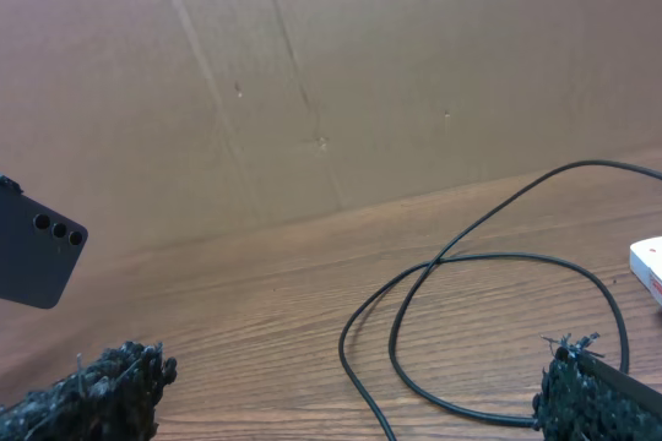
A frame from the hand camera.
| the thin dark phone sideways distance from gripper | 25.5 cm left. |
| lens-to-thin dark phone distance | 30.3 cm. |
